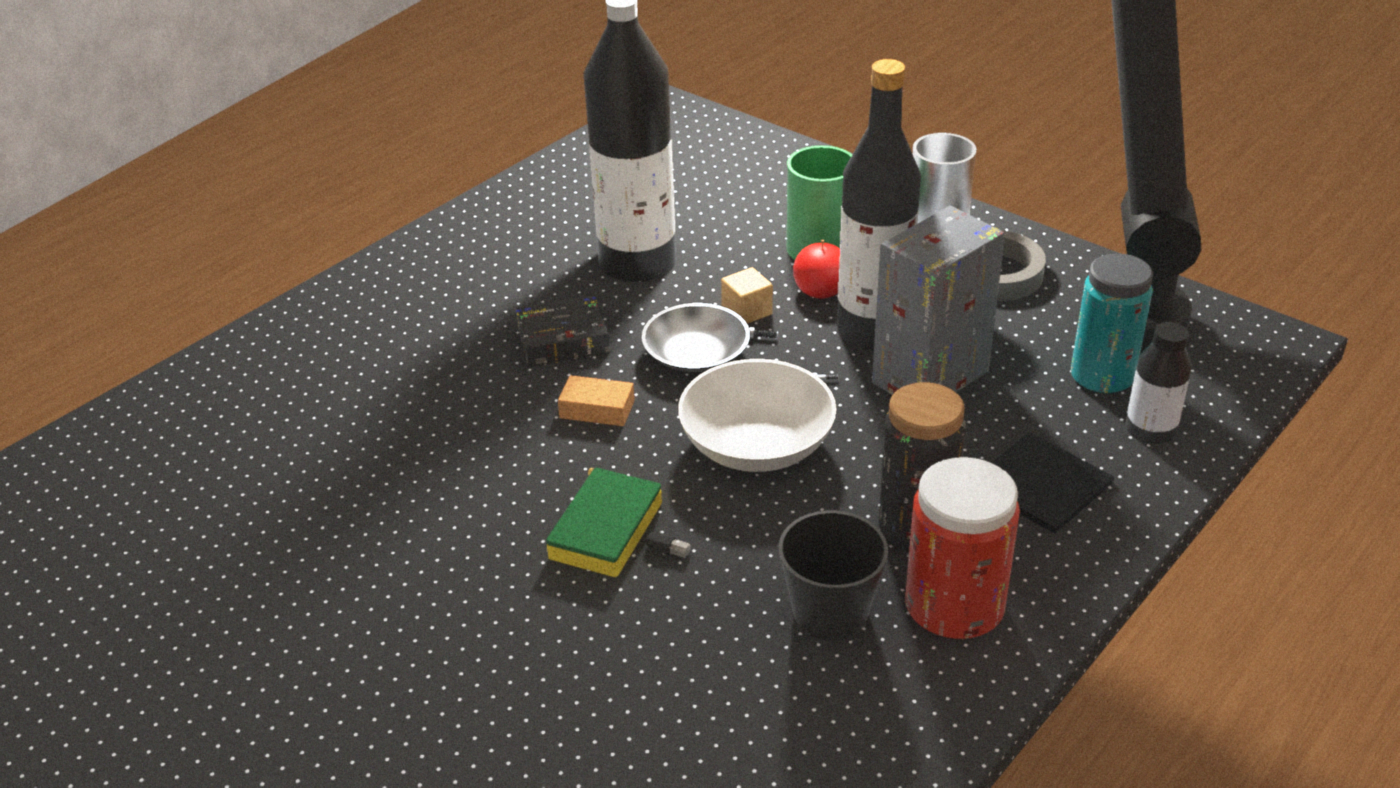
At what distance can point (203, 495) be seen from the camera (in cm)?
138.2

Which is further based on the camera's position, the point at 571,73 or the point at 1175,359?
the point at 571,73

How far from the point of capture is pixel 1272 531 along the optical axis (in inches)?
94.97

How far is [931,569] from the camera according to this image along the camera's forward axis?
1.178 m

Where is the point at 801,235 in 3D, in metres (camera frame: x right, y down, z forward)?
(0.113, -0.176, 1.638)

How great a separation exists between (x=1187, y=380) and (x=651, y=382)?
518 millimetres

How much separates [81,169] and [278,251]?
58.9 centimetres

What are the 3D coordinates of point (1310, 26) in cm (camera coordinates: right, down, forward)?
(159.8, -96.2, 386.3)

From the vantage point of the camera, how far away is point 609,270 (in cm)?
164.4

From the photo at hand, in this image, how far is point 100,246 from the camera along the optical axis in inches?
125.26

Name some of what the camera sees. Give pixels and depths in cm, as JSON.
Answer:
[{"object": "mug", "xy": [814, 197], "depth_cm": 160.0}, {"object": "jar", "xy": [1112, 323], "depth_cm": 140.6}]

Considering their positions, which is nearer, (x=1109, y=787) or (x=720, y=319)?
(x=720, y=319)

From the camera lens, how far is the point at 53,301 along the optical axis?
9.917ft

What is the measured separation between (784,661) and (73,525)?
669mm

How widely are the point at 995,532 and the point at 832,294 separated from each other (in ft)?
1.630

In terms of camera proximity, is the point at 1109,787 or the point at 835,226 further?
the point at 1109,787

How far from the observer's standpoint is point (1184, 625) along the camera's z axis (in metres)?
2.259

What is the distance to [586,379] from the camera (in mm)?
1467
